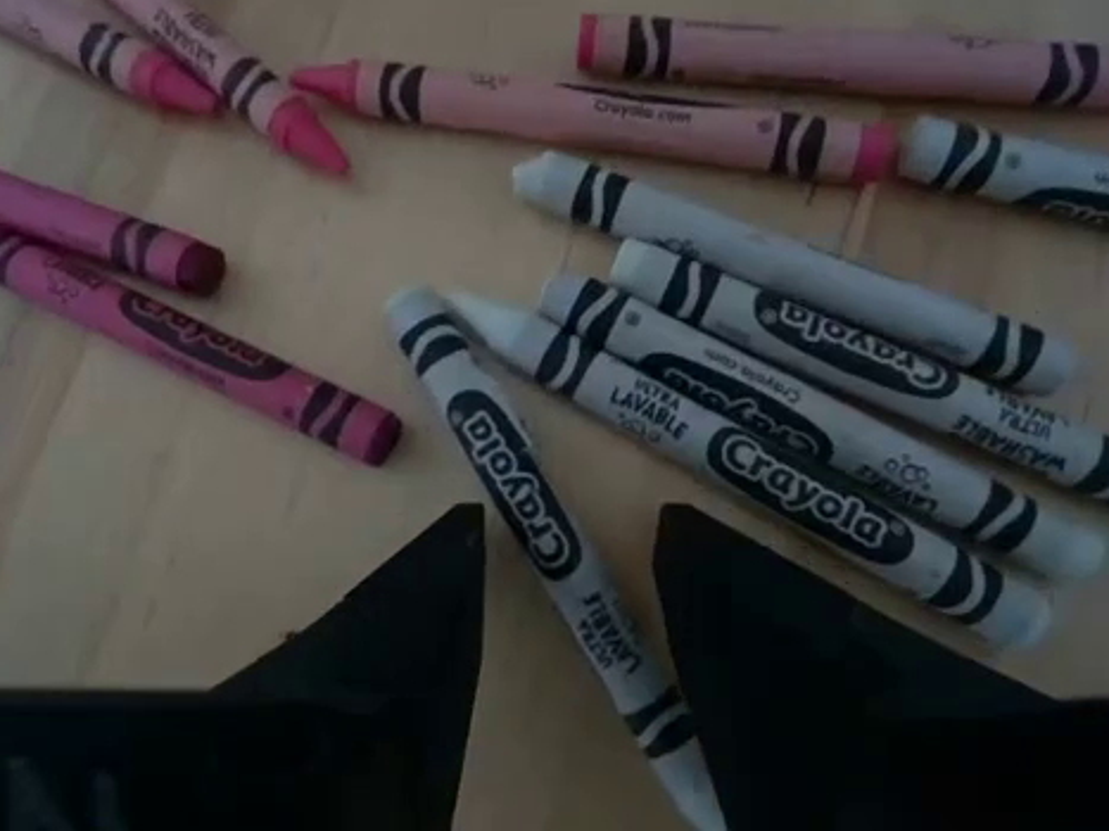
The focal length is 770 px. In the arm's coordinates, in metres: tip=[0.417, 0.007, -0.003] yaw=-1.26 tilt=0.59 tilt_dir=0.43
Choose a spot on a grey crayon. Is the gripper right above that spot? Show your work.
Grey crayon: at (791, 487)
Where the gripper would land: (579, 544)
Gap right in the picture ≈ 0.027 m
Gap up in the picture ≈ 0.006 m
Picture right, in the arm's axes = (cos(yaw), sin(yaw)) = (cos(-1.26), sin(-1.26)) = (0.306, -0.952)
Picture up, in the arm's axes = (-sin(yaw), cos(yaw)) = (0.952, 0.306)
Move = gap right × picture right + gap up × picture up = 0.027 × (0.306, -0.952) + 0.006 × (0.952, 0.306) = (0.014, -0.024) m
New position = tip + move = (0.417, 0.007) + (0.014, -0.024) = (0.431, -0.017) m
Length of the move = √(0.014² + (-0.024)²) = 0.028 m
Lined up (within 0.02 m)? 0.028 ≥ 0.02, so no
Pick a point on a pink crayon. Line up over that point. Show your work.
Pink crayon: at (62, 283)
Where the gripper would land: (579, 544)
Gap right in the picture ≈ -0.077 m
Gap up in the picture ≈ 0.038 m
Picture right, in the arm's axes = (cos(yaw), sin(yaw)) = (cos(-1.26), sin(-1.26)) = (0.306, -0.952)
Picture up, in the arm's axes = (-sin(yaw), cos(yaw)) = (0.952, 0.306)
Move = gap right × picture right + gap up × picture up = -0.077 × (0.306, -0.952) + 0.038 × (0.952, 0.306) = (0.013, 0.085) m
New position = tip + move = (0.417, 0.007) + (0.013, 0.085) = (0.430, 0.092) m
Length of the move = √(0.013² + 0.085²) = 0.086 m
Lined up already (within 0.02 m)? 0.086 ≥ 0.02, so no
